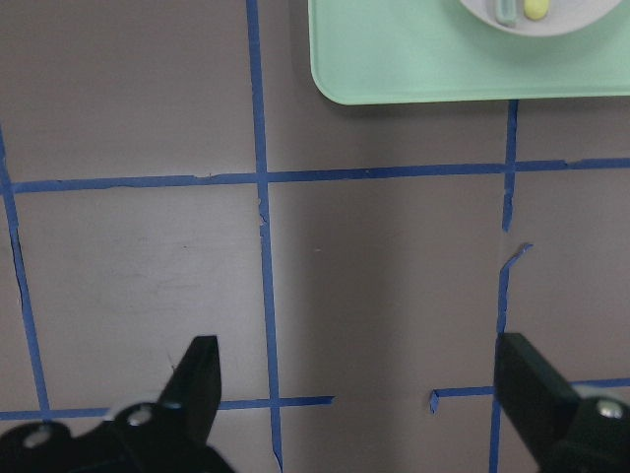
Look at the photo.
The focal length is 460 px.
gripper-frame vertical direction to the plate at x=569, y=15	up
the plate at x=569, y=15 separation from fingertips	40.1 cm
